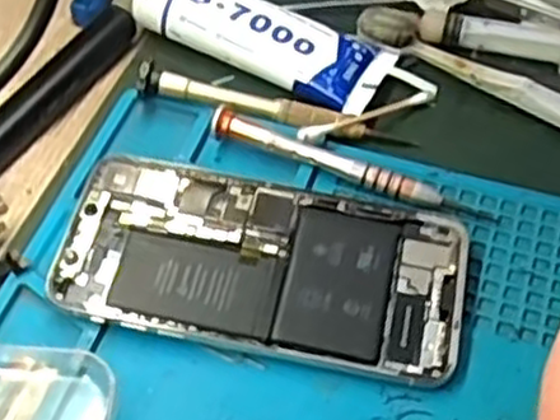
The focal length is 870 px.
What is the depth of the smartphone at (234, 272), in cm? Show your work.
Opposite edges: (66, 232), (464, 310)
True size across the line of sight ≈ 14.6 cm
Apparent size = √((464 - 66)² + (310 - 232)²) = 406 px
Depth = focal length × true size / apparent size = 870 × 14.6 / 406 = 31.3 cm
